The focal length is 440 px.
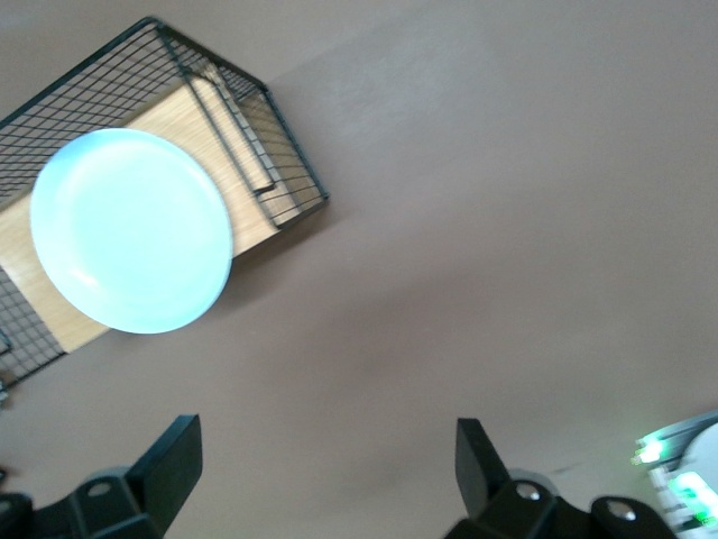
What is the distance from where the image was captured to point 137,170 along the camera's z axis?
38.6cm

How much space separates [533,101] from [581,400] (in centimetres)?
39.4

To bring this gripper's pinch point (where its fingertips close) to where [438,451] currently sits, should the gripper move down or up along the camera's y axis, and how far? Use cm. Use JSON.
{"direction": "down", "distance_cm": 20.0}

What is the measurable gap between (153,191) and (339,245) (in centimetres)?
23.4

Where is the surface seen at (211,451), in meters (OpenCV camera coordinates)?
(-0.226, 0.272, 0.650)

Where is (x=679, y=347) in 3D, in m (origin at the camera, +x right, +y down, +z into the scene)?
(0.411, 0.099, 0.557)

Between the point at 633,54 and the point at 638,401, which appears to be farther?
the point at 638,401

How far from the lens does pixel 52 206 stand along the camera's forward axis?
0.391m

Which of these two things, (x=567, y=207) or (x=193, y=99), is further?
(x=567, y=207)

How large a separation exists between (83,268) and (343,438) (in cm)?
40.5

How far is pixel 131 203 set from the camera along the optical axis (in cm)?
39.6

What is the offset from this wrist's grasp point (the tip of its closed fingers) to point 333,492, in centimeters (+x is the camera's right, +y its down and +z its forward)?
(-3.2, 27.4, 48.8)

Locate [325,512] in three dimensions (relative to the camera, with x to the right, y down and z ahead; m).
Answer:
(-0.055, 0.370, 0.662)

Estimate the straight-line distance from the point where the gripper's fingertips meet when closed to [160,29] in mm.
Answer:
284

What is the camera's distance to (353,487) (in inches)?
25.50

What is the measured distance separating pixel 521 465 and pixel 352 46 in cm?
59.9

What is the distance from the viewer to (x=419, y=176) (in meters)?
0.528

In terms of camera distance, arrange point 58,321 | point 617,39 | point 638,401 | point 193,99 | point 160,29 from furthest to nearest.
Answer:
point 638,401 > point 617,39 > point 58,321 > point 193,99 > point 160,29

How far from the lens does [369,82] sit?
1.656 ft

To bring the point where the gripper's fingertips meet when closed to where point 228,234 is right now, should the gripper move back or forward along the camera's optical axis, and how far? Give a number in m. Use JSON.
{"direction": "forward", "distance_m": 0.225}

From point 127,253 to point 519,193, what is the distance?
0.436 meters

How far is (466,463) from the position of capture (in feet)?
0.436

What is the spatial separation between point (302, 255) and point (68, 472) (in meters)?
0.528

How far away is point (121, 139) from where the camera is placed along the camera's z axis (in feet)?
1.223

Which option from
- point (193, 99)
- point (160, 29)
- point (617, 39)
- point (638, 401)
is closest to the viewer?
point (160, 29)

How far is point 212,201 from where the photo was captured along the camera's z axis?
0.386m
